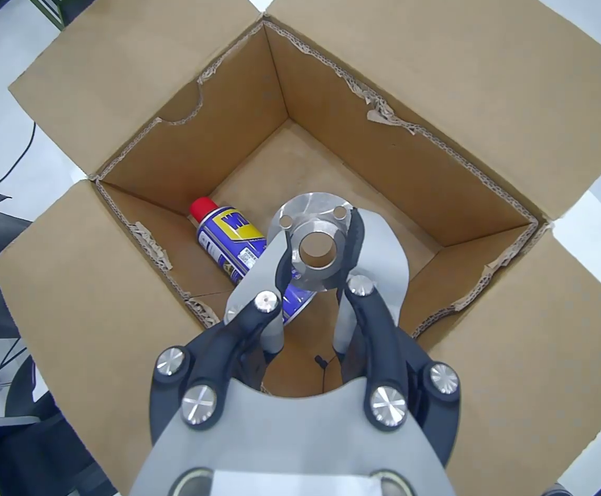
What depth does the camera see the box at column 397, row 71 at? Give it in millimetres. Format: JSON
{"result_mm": 184}

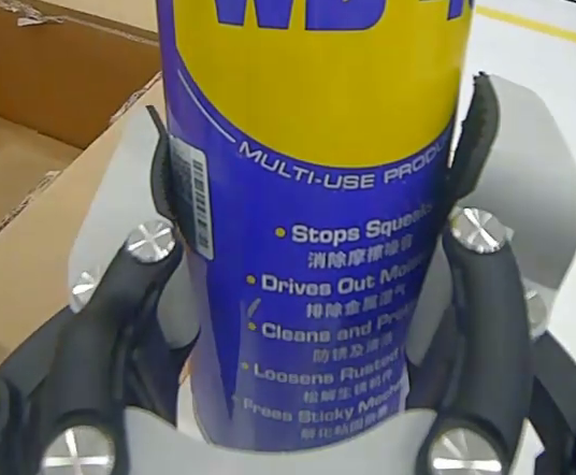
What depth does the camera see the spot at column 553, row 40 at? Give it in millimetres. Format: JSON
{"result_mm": 1964}

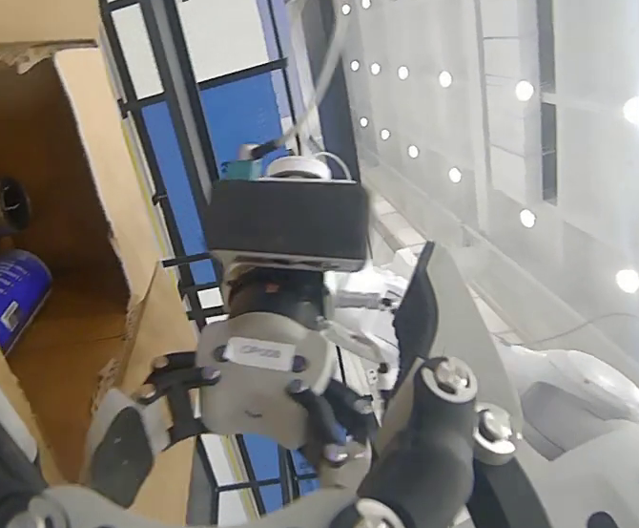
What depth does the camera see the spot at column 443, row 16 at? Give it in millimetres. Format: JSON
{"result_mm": 5412}

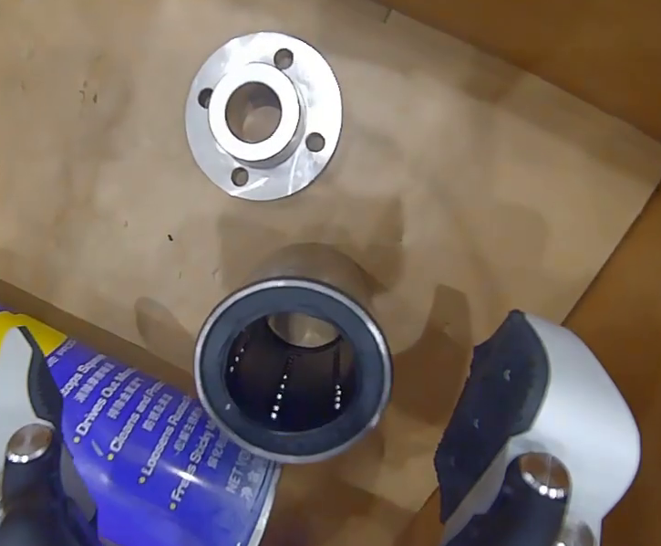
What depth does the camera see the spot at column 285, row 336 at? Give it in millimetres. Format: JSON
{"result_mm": 166}

